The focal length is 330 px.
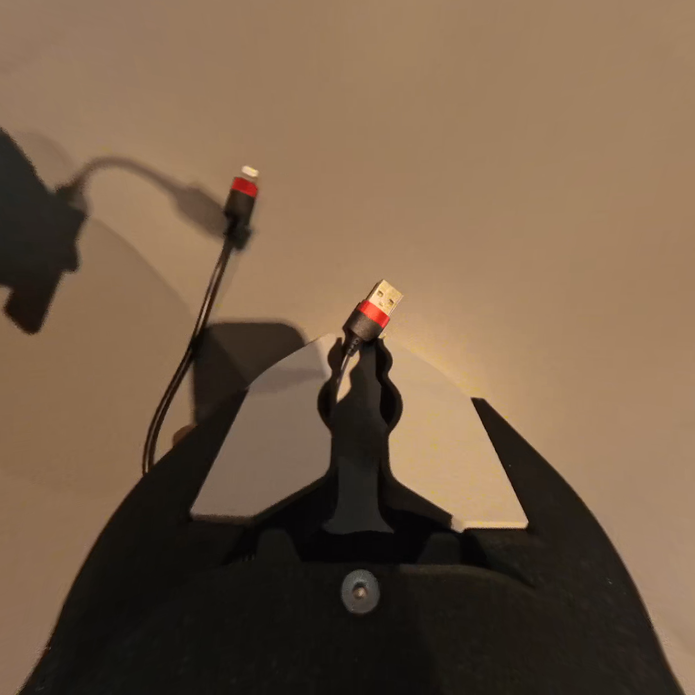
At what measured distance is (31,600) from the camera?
13.0 cm

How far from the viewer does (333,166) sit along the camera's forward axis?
0.159 metres

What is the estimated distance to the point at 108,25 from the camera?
0.164 metres

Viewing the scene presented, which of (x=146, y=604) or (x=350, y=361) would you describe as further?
(x=350, y=361)

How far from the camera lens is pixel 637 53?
17.3cm

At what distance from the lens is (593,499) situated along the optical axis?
0.143 metres

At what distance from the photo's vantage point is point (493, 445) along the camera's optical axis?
0.078 m

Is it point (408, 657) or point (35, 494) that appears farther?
point (35, 494)

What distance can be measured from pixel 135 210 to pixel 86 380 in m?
0.077

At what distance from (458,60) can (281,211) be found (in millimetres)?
119

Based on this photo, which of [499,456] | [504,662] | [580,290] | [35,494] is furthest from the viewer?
[580,290]

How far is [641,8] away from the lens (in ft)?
0.579

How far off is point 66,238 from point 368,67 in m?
0.160

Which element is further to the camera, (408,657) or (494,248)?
(494,248)

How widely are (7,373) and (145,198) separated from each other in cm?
9.3

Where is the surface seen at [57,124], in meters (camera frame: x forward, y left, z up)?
(0.157, 0.129, 0.099)

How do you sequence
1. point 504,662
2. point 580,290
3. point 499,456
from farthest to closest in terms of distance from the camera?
point 580,290, point 499,456, point 504,662

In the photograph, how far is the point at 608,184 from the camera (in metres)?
0.163

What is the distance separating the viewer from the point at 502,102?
167 millimetres

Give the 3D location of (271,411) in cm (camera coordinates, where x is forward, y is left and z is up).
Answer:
(8.8, 2.0, -1.7)

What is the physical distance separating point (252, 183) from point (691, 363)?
0.727ft

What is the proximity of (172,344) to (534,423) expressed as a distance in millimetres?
165

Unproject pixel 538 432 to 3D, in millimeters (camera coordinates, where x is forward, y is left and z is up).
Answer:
(146, -88, -39)
